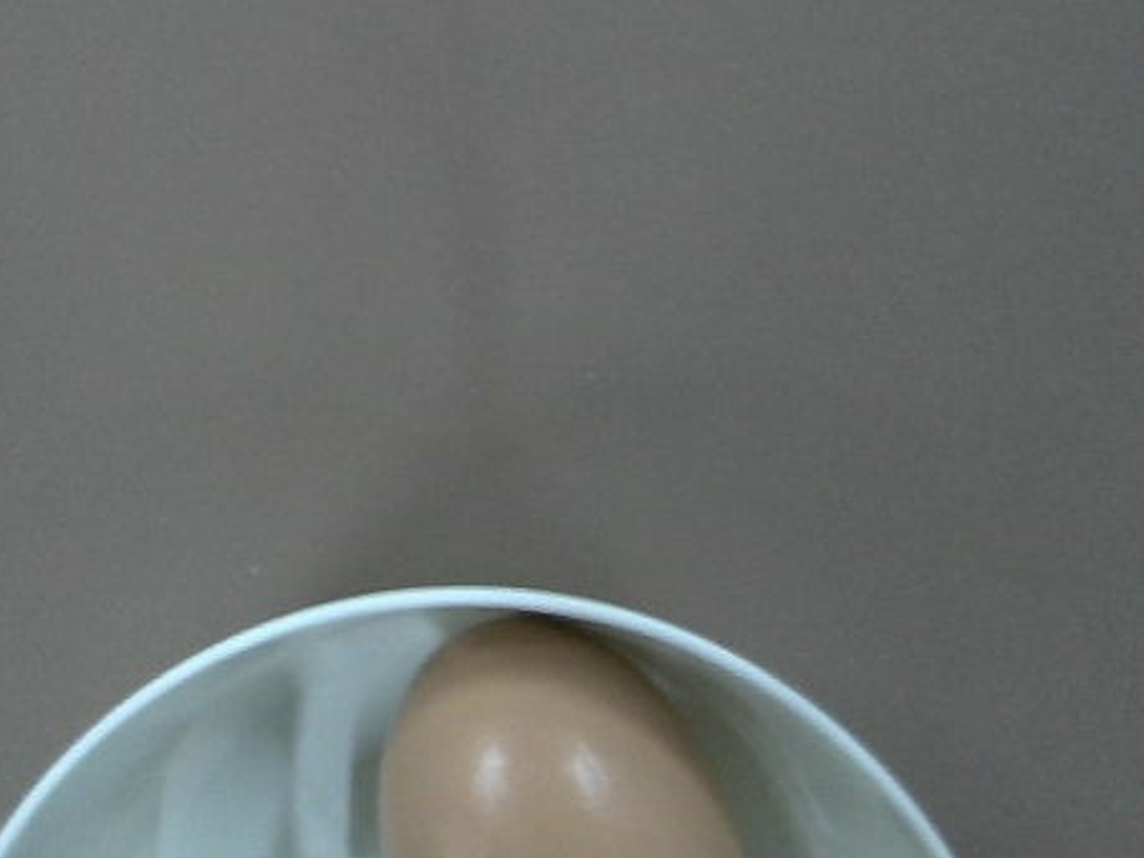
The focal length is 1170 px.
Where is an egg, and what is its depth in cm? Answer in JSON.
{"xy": [546, 783], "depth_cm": 13.3}
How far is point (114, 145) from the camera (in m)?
0.175
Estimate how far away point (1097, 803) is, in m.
0.169
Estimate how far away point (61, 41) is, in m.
0.176
